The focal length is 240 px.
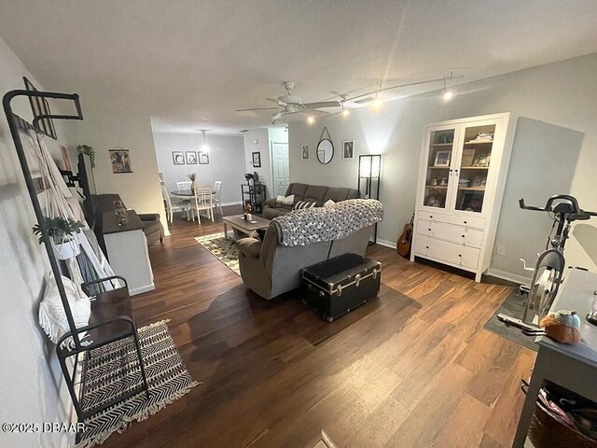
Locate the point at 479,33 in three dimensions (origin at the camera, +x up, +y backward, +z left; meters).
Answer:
(1.41, -1.77, -1.34)

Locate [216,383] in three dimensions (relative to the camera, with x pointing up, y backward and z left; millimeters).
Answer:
(-1129, -1705, 579)

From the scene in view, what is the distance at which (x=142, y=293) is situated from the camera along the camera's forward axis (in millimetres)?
2904

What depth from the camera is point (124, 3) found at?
1.35 m

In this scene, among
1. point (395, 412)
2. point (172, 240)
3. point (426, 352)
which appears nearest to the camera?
point (395, 412)

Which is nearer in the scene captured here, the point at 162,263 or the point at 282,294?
the point at 282,294

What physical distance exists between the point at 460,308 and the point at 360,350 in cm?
128

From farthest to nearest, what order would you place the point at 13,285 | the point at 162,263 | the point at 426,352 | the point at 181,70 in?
the point at 162,263, the point at 181,70, the point at 426,352, the point at 13,285

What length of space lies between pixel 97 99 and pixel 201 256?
271cm

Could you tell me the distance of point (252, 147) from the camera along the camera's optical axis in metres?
7.49

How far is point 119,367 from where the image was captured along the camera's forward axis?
1.85 metres

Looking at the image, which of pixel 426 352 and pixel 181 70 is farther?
pixel 181 70

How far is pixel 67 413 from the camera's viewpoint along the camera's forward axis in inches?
55.1

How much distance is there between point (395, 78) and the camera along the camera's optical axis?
2.72 meters

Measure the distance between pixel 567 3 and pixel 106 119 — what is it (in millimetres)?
5833

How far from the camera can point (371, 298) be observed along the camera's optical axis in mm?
2648

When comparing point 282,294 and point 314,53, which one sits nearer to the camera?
point 314,53

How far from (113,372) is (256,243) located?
60.9 inches

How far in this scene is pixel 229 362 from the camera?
1.88m

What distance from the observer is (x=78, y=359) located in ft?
5.86

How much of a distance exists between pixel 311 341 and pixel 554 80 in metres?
3.51

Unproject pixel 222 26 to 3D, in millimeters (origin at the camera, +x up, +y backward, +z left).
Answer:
(1326, -1614, 511)

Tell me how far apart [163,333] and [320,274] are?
155 centimetres
